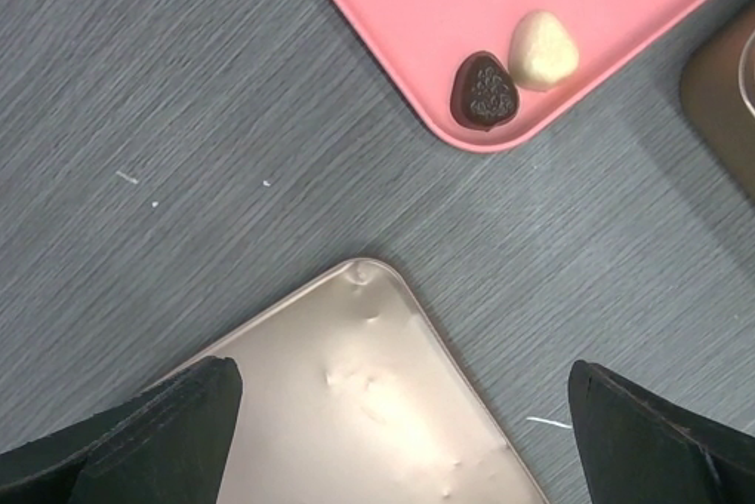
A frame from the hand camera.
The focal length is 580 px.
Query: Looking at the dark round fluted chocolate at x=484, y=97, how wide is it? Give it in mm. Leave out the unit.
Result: 28
